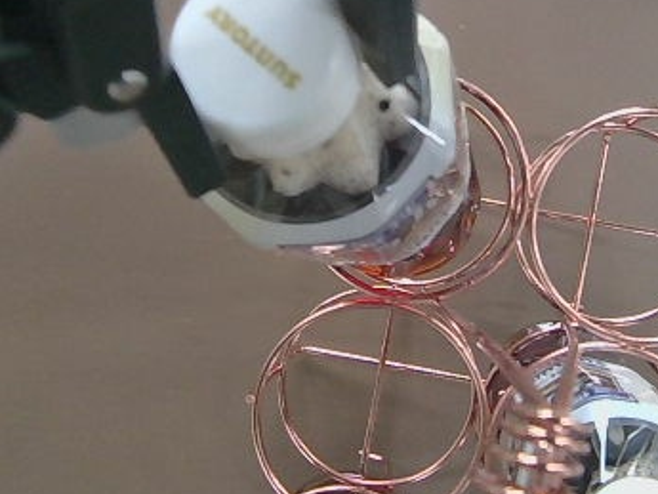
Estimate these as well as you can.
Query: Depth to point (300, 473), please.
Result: 0.450 metres
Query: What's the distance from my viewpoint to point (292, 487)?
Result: 0.450 metres
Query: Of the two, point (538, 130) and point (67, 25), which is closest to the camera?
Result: point (67, 25)
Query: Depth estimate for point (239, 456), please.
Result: 0.447 metres
